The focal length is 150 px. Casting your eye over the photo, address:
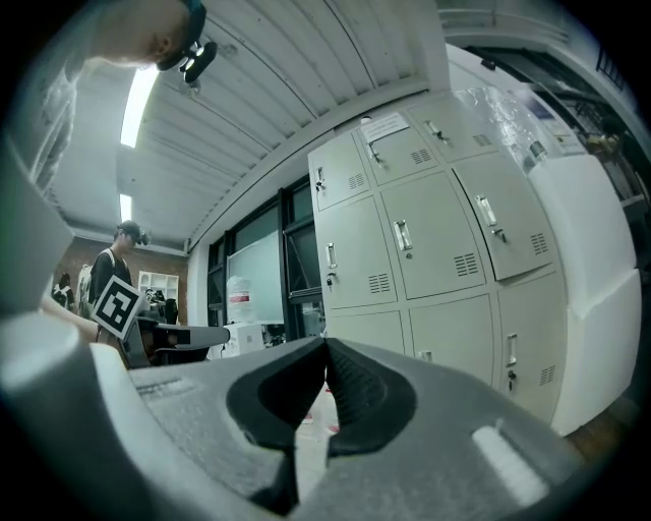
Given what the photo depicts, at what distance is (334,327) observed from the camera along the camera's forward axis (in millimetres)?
594

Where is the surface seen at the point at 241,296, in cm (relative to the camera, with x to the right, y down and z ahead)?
(-83.3, 34.1, 137.5)

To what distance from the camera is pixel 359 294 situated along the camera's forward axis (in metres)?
0.56

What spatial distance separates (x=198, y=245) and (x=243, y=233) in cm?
163.0

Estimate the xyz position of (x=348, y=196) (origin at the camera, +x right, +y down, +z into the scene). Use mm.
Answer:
(96, -286, 644)

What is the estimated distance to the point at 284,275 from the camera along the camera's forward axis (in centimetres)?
172.5

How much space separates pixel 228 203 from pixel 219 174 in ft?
1.71

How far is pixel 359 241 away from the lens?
589 mm

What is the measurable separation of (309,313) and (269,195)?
1.82m

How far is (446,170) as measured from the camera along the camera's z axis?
438mm

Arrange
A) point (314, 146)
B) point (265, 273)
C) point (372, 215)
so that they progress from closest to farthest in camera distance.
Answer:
1. point (372, 215)
2. point (314, 146)
3. point (265, 273)

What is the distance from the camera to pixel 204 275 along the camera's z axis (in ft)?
10.22

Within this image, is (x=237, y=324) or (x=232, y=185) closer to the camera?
(x=237, y=324)

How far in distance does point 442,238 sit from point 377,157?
45.0cm

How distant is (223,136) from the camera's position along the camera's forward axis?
1332 millimetres

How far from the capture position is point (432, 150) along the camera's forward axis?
467 mm

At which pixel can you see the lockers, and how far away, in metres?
(436, 244), 0.442 metres

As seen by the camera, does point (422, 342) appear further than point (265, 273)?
No
